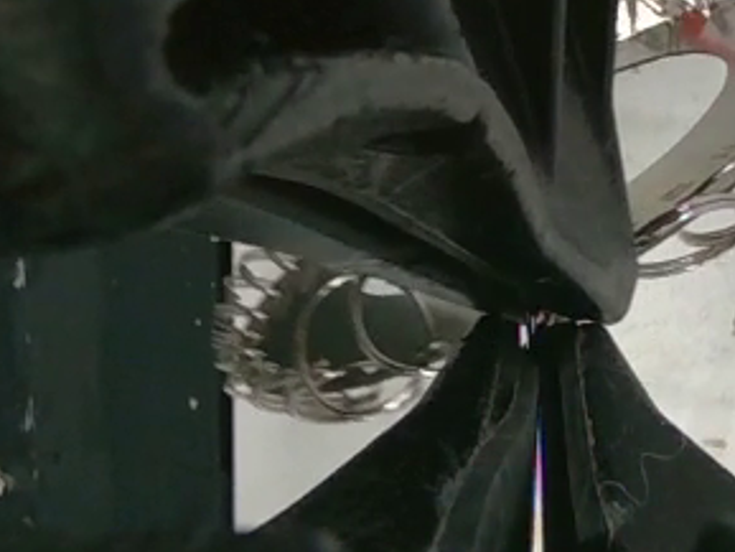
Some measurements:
Which sits further from the lens, point (164,283) or point (639,97)? Point (164,283).
Give the depth of point (675,21) relative to the camera. Give it in m. Approx. 0.290 m.
Compared with point (474,469), is point (113,464) farther from the camera? True or false? True.
Compared to point (659,550), how much farther from the lens is point (103,347)? Give it in m. Approx. 0.302 m.
How far apart are point (474,469) and point (103,347) in real space, point to point? Give it in m. Approx. 0.295 m.
How far apart, point to point, are point (113,464) and point (675,21)? Give it in m. Approx. 0.232 m.
need distance point (639,97) to point (164,283)
Give it in m. Approx. 0.159 m.
